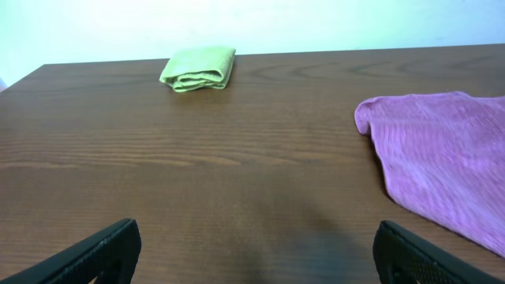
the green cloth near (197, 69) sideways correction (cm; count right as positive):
-10.0
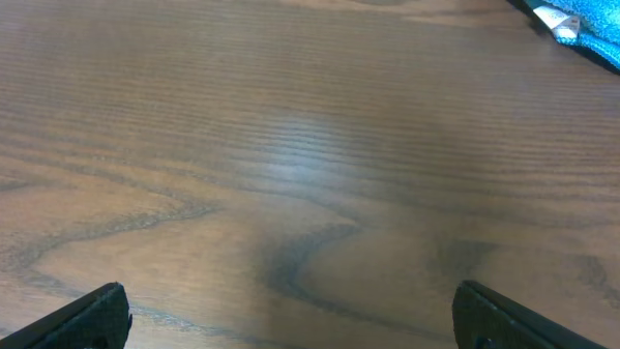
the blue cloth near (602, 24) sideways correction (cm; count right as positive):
+21.4
